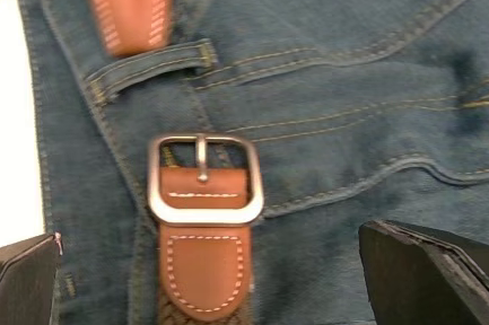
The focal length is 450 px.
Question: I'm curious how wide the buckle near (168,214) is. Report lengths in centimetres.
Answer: Best guess: 4.1cm.

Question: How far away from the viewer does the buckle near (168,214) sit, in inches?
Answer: I'd estimate 5.8in.

